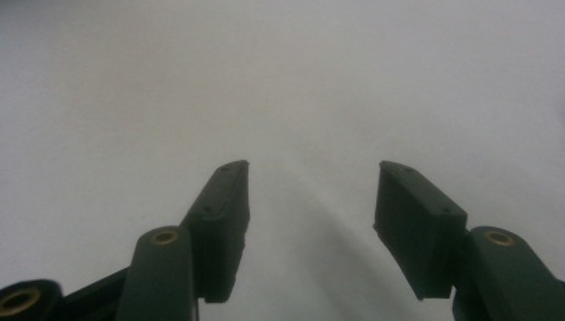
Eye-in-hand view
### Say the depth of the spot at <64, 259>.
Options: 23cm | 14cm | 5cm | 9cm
14cm

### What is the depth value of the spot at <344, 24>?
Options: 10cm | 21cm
21cm

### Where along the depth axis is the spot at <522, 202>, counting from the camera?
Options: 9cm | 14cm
14cm

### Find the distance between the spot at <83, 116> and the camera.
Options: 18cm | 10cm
18cm

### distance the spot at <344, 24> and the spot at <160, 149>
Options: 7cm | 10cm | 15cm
15cm

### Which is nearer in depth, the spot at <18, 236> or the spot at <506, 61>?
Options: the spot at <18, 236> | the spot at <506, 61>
the spot at <18, 236>

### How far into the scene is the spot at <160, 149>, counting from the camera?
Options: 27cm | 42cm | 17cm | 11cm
17cm

